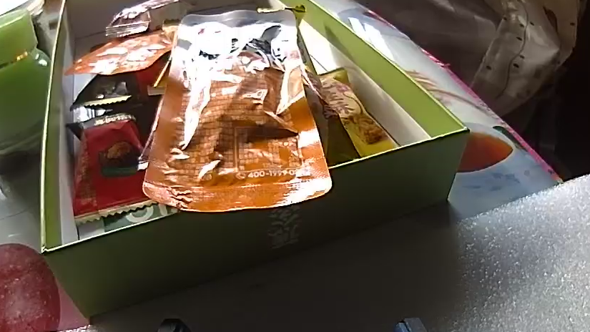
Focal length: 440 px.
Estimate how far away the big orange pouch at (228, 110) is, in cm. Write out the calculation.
True size ≈ 5.1 cm
Edge pixels: (158, 116), (308, 104)
Apparent size = sqrt((308 - 158)^2 + (116 - 104)^2) = 150 px
Distance = focal length * true size / apparent size = 440 * 5.1 / 150 = 15.0 cm
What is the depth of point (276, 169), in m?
0.131
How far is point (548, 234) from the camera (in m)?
0.151
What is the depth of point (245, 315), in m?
0.135
